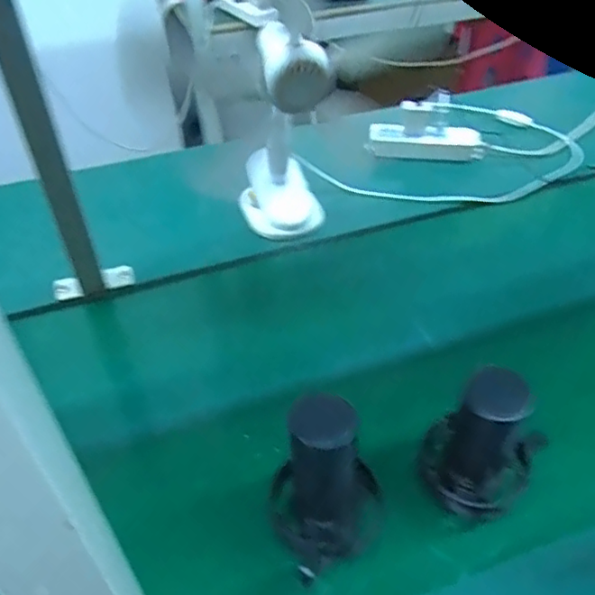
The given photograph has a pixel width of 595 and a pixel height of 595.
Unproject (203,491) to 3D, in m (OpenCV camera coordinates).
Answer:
(-0.095, 0.197, 0.620)

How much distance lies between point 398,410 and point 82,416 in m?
0.348

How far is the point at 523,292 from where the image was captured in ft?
2.816

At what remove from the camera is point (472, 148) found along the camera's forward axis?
3.366 ft

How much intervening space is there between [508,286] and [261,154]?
16.08 inches

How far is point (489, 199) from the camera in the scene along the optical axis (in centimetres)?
97.3

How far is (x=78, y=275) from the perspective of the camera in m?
0.803

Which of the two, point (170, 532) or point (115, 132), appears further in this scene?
point (115, 132)

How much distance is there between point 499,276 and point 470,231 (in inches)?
3.69

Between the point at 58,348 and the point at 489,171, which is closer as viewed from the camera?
the point at 58,348

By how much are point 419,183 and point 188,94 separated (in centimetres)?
89.9

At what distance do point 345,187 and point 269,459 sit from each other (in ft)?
1.506

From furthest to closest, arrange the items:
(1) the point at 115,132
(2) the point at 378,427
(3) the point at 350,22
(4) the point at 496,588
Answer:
1. (1) the point at 115,132
2. (3) the point at 350,22
3. (2) the point at 378,427
4. (4) the point at 496,588

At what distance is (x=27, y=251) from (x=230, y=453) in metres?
0.681

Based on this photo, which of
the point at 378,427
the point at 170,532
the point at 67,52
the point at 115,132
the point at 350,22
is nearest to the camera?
the point at 170,532

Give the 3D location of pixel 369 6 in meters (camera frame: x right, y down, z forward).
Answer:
(0.168, -0.682, 1.433)

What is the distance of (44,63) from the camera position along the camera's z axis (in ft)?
5.172

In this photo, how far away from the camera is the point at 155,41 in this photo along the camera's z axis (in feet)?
5.604

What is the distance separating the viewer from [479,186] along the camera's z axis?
0.987 m

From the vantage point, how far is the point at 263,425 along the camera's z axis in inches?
25.74

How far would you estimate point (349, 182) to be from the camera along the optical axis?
3.082ft

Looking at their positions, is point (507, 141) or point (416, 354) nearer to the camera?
point (416, 354)

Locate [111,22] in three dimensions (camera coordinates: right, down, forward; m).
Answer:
(-0.502, -0.743, 1.650)
